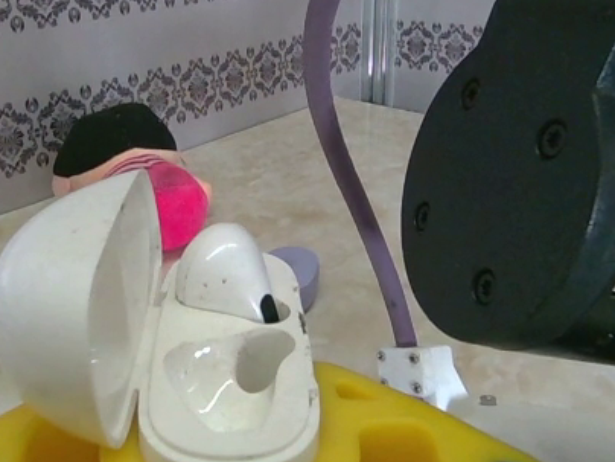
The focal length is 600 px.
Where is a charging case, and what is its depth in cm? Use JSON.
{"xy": [98, 342], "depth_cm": 6.1}
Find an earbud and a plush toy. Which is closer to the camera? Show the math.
Earbud: pixel (223, 276), depth ≈ 8.2 cm
Plush toy: pixel (121, 139), depth ≈ 53.8 cm
Depths: 8.2 < 53.8
Closer: earbud
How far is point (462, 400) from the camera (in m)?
0.20
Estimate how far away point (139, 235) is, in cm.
8.2
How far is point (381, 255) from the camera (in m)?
0.19
